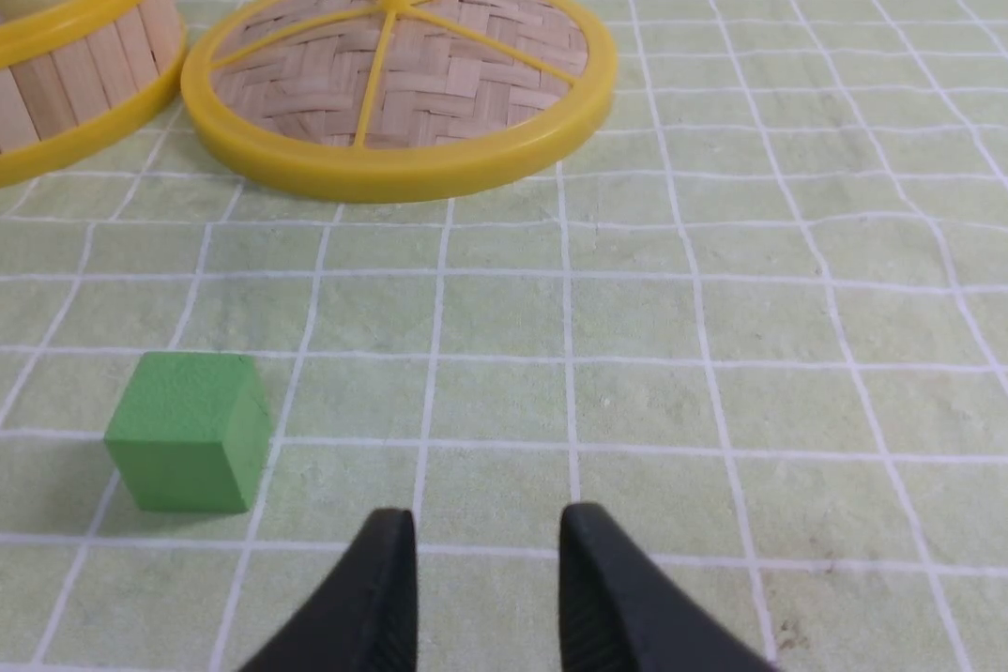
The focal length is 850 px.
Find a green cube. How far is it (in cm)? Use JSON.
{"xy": [189, 429], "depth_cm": 24.2}
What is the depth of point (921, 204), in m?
0.359
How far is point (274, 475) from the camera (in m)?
0.273
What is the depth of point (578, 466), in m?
0.270
